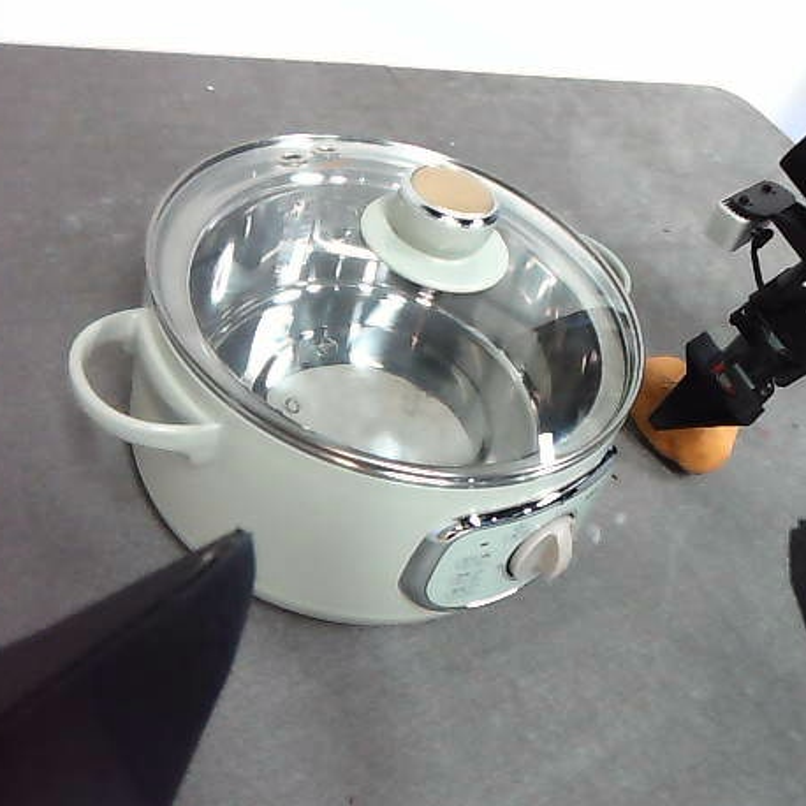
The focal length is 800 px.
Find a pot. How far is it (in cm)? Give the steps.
Location: (300, 512)
Edge pixels: (146, 243), (579, 513)
Size in pixels = √((579 − 146)² + (513 − 243)²) = 510 px
True size ≈ 22.4 cm
Distance = focal length × true size / size in pixels = 800 × 22.4 / 510 = 35.1 cm
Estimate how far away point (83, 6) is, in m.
0.666
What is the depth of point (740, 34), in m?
1.116
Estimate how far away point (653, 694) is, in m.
0.440
